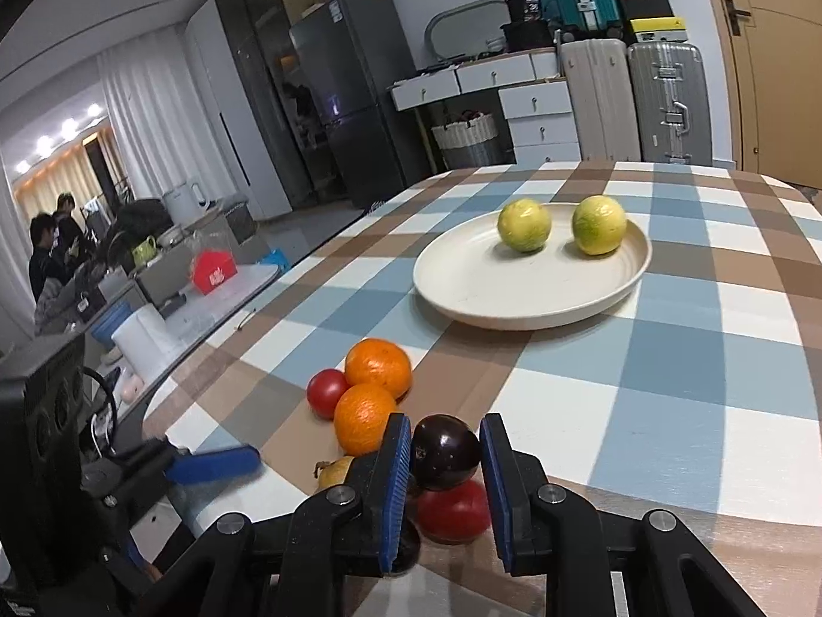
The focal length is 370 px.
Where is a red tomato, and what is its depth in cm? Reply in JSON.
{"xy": [324, 390], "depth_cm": 21.7}
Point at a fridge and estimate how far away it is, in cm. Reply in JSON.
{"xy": [351, 46], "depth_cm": 157.1}
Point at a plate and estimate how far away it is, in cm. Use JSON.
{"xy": [467, 274], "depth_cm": 32.6}
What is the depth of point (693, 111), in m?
1.073
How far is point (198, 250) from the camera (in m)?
0.867
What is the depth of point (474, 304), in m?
0.286
